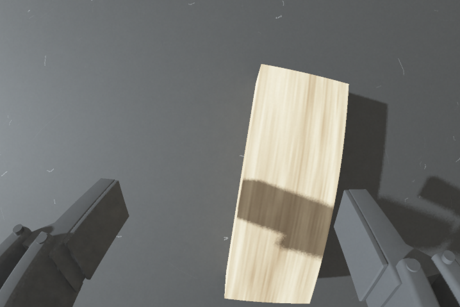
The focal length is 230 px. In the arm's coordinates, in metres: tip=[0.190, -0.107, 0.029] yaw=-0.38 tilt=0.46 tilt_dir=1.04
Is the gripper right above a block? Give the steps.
Block: at (286, 186)
Going straight down, the gripper lands at: (230, 185)
Gap right in the image ≈ 0.033 m
Gap up in the image ≈ 0.004 m
Image right, in the arm's axes = (cos(yaw), sin(yaw)) = (cos(-0.38), sin(-0.38)) = (0.929, -0.371)
Image up, in the arm's axes = (-sin(yaw), cos(yaw)) = (0.371, 0.929)
Move = gap right × image right + gap up × image up = 0.033 × (0.929, -0.371) + 0.004 × (0.371, 0.929) = (0.032, -0.009) m
Goal = tip + move = (0.190, -0.107) + (0.032, -0.009) = (0.222, -0.116) m
Distance to move = √(0.032² + (-0.009)²) = 0.033 m
Lined up (within 0.02 m)? 0.033 ≥ 0.02, so no
